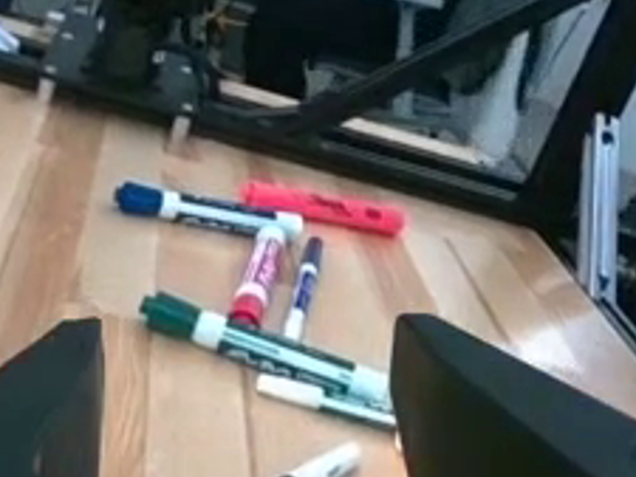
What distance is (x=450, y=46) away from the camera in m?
0.718

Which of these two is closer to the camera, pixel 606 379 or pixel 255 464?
pixel 255 464

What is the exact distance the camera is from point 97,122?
666mm

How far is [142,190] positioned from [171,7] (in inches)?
7.52

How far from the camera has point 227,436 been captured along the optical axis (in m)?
0.388

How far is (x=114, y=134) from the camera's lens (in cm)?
65.9

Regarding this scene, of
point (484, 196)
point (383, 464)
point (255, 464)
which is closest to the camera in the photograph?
point (255, 464)

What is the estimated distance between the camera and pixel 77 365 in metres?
0.088

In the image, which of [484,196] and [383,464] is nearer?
[383,464]

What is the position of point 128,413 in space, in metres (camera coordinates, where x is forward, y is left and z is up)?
(0.377, 0.079, -0.073)

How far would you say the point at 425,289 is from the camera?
60.3 centimetres

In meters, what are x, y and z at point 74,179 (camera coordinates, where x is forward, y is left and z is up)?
(0.564, 0.154, 0.037)

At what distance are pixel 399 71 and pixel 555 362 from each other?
0.264 metres

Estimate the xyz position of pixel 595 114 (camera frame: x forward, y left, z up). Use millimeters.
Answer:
(758, -213, 98)

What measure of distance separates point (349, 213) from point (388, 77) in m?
0.137

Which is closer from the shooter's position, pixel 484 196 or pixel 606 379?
pixel 606 379

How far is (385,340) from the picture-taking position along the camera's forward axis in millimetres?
519

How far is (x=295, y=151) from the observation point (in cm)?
73.6

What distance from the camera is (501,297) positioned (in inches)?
25.01

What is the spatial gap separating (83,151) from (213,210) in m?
0.115

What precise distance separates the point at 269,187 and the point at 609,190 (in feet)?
0.886

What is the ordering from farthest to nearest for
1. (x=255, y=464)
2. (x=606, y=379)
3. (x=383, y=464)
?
(x=606, y=379), (x=383, y=464), (x=255, y=464)

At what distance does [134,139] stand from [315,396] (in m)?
0.303
